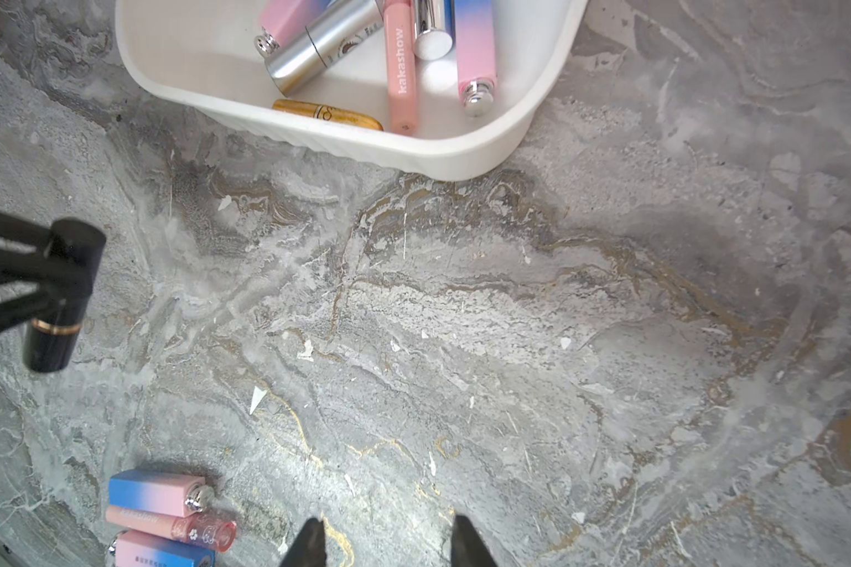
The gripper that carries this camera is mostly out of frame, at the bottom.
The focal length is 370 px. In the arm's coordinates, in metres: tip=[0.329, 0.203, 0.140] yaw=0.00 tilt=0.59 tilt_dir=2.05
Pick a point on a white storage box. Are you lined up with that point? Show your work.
White storage box: pixel (185, 45)
Going straight down, the gripper lands at: (456, 432)
Offset right in the image ≈ -0.165 m
Offset up in the image ≈ 0.224 m
Image right, in the arm's axes = (cos(yaw), sin(yaw)) = (cos(0.00), sin(0.00)) = (1.000, 0.000)
Image up, in the arm's axes = (-sin(yaw), cos(yaw)) = (0.000, 1.000)
Move = offset right × image right + offset up × image up = -0.165 × (1.000, 0.000) + 0.224 × (0.000, 1.000) = (-0.165, 0.224) m
New position = tip + move = (0.329, 0.203) + (-0.165, 0.224) = (0.164, 0.427) m
Length of the move = √((-0.165)² + 0.224²) = 0.278 m
Lined up (within 0.02 m)? 0.278 ≥ 0.02, so no
